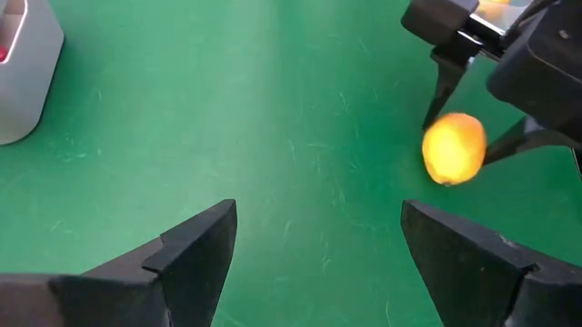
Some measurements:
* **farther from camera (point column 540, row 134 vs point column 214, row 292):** point column 540, row 134
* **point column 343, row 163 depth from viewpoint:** 268 millimetres
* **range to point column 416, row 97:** 311 millimetres
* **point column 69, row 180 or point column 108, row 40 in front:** point column 69, row 180
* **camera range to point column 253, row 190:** 244 millimetres
